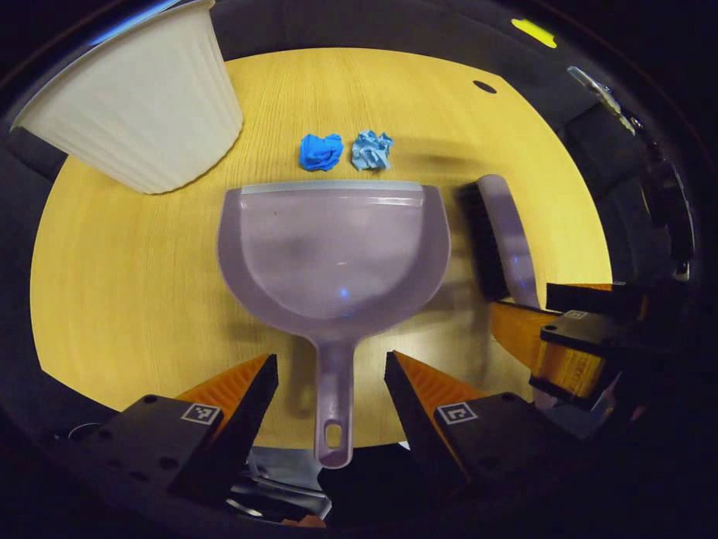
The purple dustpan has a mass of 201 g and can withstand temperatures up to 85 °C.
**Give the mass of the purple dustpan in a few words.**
201 g

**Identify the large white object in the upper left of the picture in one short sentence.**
It is a white plastic bin.

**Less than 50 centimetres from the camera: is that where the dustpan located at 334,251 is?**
yep

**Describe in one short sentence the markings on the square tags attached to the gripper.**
The tags have black and white blocky square patterns.

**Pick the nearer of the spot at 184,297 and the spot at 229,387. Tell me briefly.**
The spot at 229,387.

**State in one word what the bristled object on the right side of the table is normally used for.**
Sweeping

